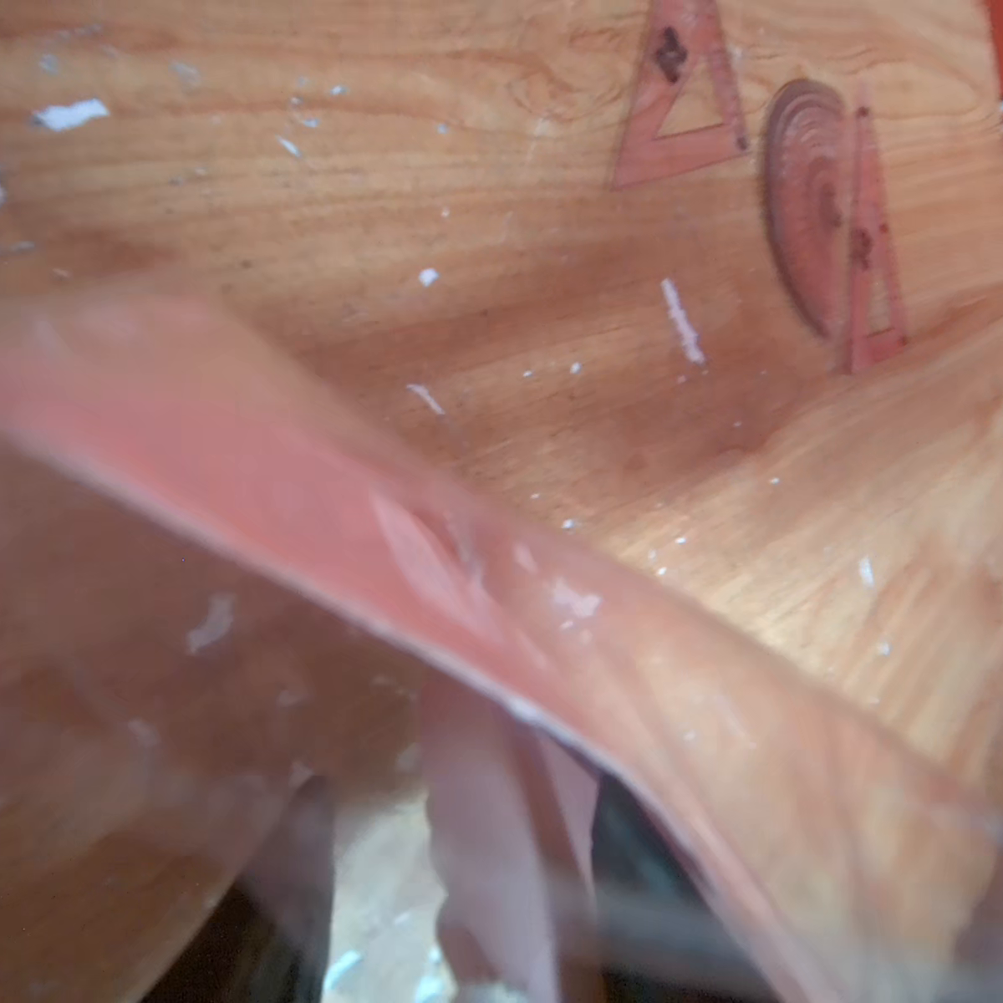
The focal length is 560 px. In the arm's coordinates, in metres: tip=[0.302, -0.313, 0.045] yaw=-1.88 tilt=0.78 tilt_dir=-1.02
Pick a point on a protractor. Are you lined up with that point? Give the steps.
Protractor: at (809, 210)
Where the gripper would land, going straight down: (387, 753)
Gap right in the picture ≈ 0.181 m
Gap up in the picture ≈ 0.165 m
Picture right, in the arm's axes = (cos(yaw), sin(yaw)) = (cos(-1.88), sin(-1.88)) = (-0.304, -0.953)
Picture up, in the arm's axes = (-sin(yaw), cos(yaw)) = (0.953, -0.304)
Move = gap right × picture right + gap up × picture up = 0.181 × (-0.304, -0.953) + 0.165 × (0.953, -0.304) = (0.102, -0.223) m
New position = tip + move = (0.302, -0.313) + (0.102, -0.223) = (0.404, -0.536) m
Length of the move = √(0.102² + (-0.223)²) = 0.245 m
Lined up (within 0.02 m)? 0.245 ≥ 0.02, so no
